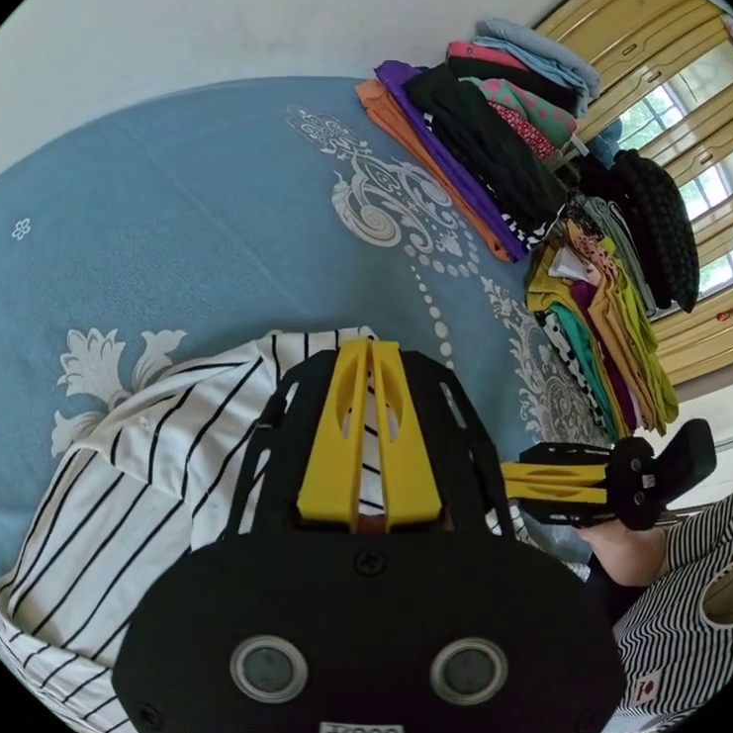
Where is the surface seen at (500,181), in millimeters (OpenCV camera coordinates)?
(249, -341, 409)

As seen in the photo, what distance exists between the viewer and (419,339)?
0.364m

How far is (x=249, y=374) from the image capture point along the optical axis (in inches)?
9.57

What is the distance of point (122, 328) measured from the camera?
199 millimetres

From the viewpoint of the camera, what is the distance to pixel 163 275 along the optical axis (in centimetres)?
22.9

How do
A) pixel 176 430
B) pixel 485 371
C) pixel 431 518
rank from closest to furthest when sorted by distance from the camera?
pixel 431 518 < pixel 176 430 < pixel 485 371

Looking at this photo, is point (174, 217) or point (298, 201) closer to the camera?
point (174, 217)

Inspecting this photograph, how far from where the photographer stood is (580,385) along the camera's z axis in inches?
21.39

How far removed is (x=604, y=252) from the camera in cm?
45.4

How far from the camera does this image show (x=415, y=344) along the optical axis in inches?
14.13

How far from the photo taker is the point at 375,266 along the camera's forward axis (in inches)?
14.23

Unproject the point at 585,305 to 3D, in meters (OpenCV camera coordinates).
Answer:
(0.456, -0.123, 0.461)

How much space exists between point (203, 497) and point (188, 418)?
0.066m

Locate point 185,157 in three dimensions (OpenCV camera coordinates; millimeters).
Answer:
(-249, -279, 262)

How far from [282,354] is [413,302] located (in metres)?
0.203

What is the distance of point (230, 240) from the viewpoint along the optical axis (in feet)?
0.898

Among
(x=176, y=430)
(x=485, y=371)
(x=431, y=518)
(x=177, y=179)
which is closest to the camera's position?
(x=431, y=518)

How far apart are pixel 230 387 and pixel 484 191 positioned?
0.540 m

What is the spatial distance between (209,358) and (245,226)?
0.553ft

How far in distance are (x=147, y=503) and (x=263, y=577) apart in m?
0.222

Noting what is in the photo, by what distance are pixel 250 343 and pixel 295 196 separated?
0.741 feet

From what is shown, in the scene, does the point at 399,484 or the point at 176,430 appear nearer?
the point at 399,484

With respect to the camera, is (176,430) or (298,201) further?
(298,201)
